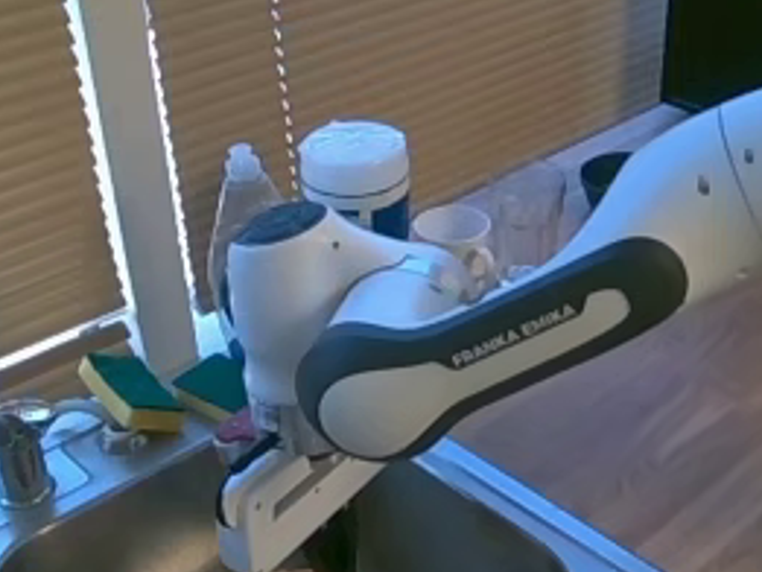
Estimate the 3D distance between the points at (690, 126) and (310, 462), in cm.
38.1
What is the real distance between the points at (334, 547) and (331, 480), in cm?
7.1
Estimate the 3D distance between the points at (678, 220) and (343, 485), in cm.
37.7
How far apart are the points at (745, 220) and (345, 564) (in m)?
0.467
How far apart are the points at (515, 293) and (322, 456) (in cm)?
25.5
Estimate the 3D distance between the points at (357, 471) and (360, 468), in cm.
0.4
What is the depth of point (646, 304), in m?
0.703
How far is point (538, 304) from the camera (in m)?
0.705
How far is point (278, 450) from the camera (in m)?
0.872
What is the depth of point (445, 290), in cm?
80.7
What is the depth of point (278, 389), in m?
0.845
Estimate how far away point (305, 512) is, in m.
0.895
